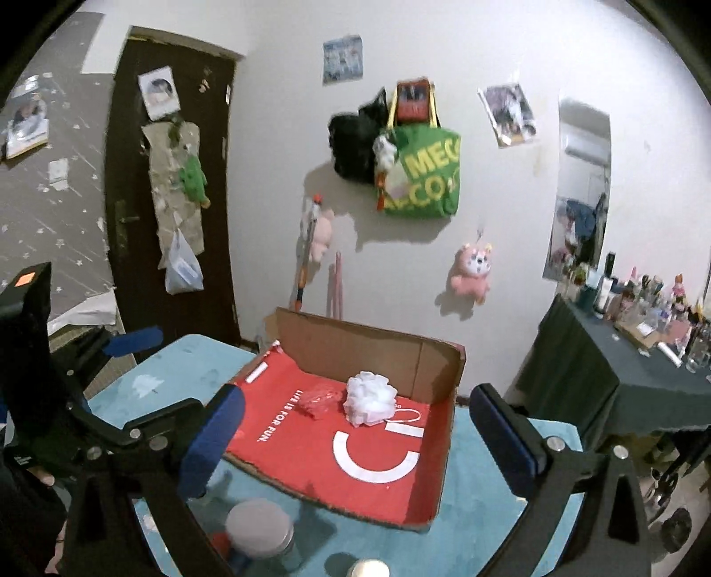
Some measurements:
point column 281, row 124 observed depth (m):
1.153
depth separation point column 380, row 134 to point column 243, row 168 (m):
0.446
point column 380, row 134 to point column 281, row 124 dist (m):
0.630
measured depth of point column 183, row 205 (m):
1.108
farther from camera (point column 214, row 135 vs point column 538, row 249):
point column 214, row 135
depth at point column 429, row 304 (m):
1.267
